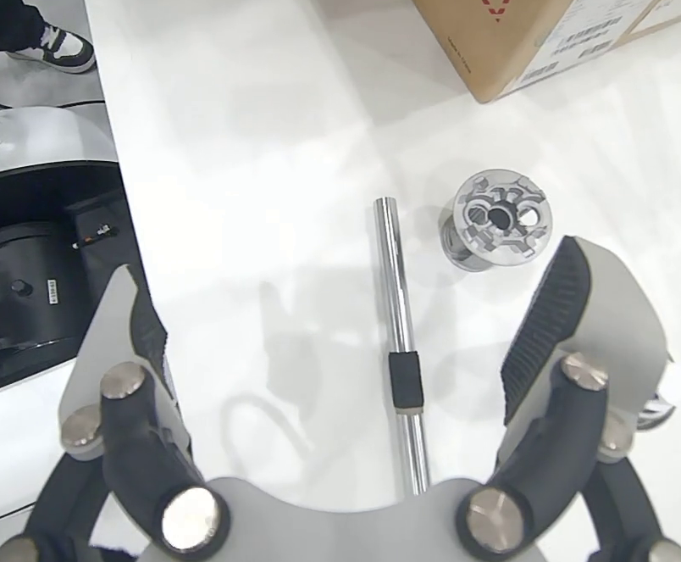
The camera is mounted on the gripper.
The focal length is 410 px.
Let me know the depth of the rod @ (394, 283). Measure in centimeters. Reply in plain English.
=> From the viewpoint of this photo, the rod @ (394, 283) is 27.0 cm away.
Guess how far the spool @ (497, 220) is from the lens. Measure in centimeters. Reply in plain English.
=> In camera coordinates, the spool @ (497, 220) has a depth of 22.4 cm.
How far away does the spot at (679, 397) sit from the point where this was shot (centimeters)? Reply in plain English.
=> The camera depth at the spot at (679, 397) is 15.6 cm.
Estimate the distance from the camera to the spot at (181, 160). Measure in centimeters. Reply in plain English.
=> The spot at (181, 160) appears at a camera distance of 28.8 cm.
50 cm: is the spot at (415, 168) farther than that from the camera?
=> No
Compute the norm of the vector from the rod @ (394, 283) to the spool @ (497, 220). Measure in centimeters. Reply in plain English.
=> A string stretched from the rod @ (394, 283) to the spool @ (497, 220) would measure 8.0 cm.
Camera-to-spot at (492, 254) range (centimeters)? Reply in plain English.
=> The distance from the camera to the spot at (492, 254) comes out to 22.2 cm.
